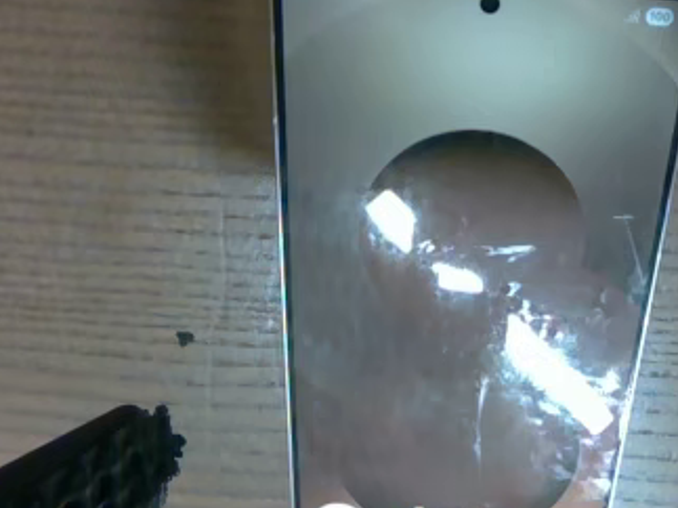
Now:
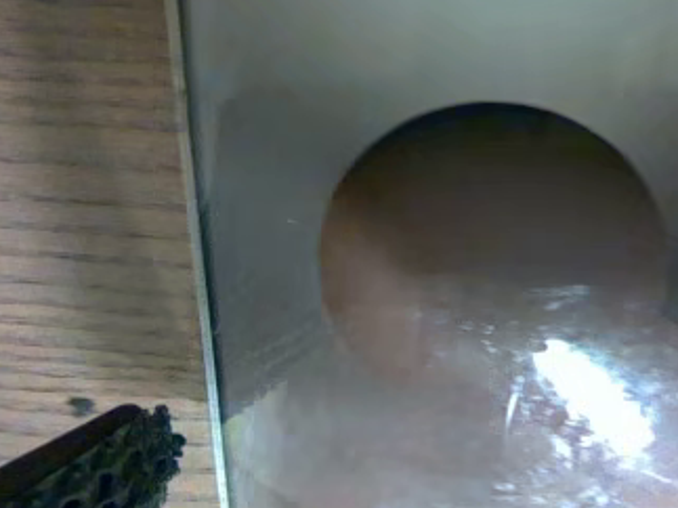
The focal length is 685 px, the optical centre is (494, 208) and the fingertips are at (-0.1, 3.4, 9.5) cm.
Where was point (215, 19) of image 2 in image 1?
[300, 79]
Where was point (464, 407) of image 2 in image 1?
[454, 329]
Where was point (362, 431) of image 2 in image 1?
[384, 346]
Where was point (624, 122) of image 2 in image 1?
[554, 143]
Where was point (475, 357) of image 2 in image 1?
[461, 294]
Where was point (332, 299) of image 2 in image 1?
[367, 255]
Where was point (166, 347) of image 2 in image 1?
[249, 294]
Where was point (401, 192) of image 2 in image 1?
[416, 185]
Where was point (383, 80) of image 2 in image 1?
[405, 116]
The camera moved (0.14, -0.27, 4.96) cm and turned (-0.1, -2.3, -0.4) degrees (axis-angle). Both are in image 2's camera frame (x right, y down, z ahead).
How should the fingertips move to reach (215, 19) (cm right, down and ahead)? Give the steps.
In image 1: (300, 79)
Lens distortion: small
Without the rotation = (300, 79) rotated by (0.1, 2.3, 0.4) degrees = (330, 78)
Shift in x = 330 − 215 = 115 px
Pixels from centre = 330 − 494 = -164 px
Depth = (focal length × move right − pixels from centre × move ahead) / shift = (685 × 0.14 − (-164) × 4.96) / 115 = (95.9 − (-813.44)) / 115 = 909.34 / 115 = 7.9 cm
Right of the camera = (x − centre x) × depth / focal length = (215 − 494) × 7.9 / 685 = -3.2 cm
Down from the camera = (y − centre y) × depth / focal length = (19 − 208) × 7.9 / 685 = -2.2 cm
Offset = (right, down, depth) − fingertips = (-3.2, -2.2, 7.9) − (-0.1, 3.4, 9.5) = (-3.1, -5.6, -1.6) cm
Between the fingers? no
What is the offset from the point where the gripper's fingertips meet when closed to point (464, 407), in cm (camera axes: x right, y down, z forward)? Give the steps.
In image 1: (454, 329)
Lens distortion: small
Without the rotation = (454, 329) rotated by (0.1, 2.3, 0.4) degrees = (481, 327)
Shift in y = 327 − 407 = -80 px
Pixels from centre = 327 − 208 = 119 px
Depth = (focal length × move down − pixels from centre × move ahead) / shift = (685 × (-0.27) − 119 × 4.96) / (-80) = (-184.95 − 590.24) / (-80) = -775.19 / (-80) = 9.7 cm
Right of the camera = (x − centre x) × depth / focal length = (464 − 494) × 9.7 / 685 = -0.4 cm
Down from the camera = (y − centre y) × depth / focal length = (407 − 208) × 9.7 / 685 = 2.8 cm
Offset = (right, down, depth) − fingertips = (-0.4, 2.8, 9.7) − (-0.1, 3.4, 9.5) = (-0.3, -0.6, 0.2) cm
Between the fingers? yes
